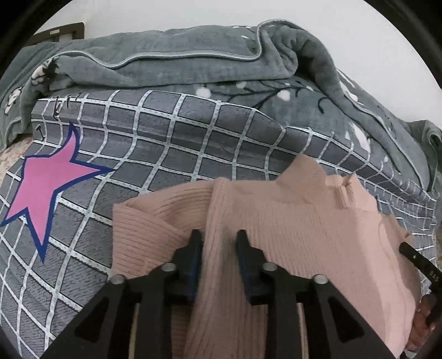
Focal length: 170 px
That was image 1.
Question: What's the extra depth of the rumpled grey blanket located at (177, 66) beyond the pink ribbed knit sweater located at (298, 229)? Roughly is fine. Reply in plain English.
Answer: Roughly 5 centimetres.

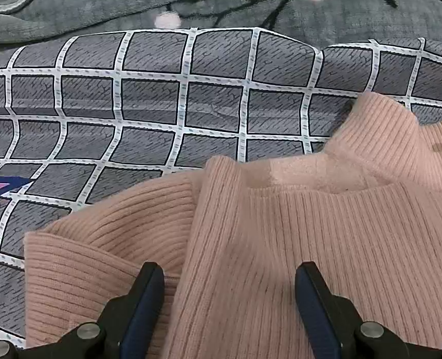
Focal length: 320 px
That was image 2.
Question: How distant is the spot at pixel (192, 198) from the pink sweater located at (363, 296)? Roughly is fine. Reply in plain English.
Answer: I'd say 8 centimetres.

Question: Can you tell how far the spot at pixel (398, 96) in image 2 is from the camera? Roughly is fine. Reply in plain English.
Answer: Its depth is about 20 centimetres.

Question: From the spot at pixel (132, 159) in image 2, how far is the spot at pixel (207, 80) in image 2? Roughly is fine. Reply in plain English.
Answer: About 7 centimetres apart.

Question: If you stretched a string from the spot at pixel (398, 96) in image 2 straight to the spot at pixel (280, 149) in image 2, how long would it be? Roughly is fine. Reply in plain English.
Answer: Just about 10 centimetres.

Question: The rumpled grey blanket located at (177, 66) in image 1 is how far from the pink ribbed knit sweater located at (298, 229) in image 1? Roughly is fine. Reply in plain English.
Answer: approx 24 centimetres

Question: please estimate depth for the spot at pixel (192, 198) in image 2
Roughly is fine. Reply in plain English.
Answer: 14 centimetres or so.

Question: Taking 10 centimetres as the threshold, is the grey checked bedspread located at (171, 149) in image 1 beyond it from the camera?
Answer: Yep.

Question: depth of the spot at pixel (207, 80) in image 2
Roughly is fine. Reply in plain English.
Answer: The depth is 19 centimetres.

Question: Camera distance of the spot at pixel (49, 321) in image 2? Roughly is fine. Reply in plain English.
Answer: Approximately 10 centimetres.

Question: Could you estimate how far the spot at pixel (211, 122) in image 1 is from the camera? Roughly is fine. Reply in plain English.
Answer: Maybe 18 centimetres.

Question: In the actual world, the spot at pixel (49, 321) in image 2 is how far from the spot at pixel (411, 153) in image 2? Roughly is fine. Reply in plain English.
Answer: Roughly 19 centimetres in a straight line.

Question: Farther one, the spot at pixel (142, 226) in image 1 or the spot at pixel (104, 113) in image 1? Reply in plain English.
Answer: The spot at pixel (104, 113) in image 1 is further.

